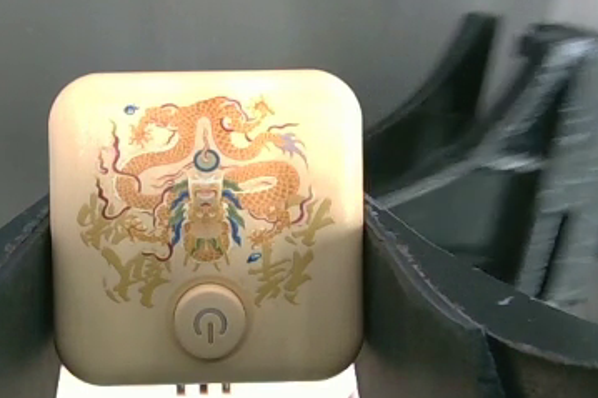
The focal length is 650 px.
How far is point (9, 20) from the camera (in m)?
0.292
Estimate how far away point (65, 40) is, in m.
0.295
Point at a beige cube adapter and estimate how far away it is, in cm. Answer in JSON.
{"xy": [207, 199], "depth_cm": 11.3}
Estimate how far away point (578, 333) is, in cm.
7.1
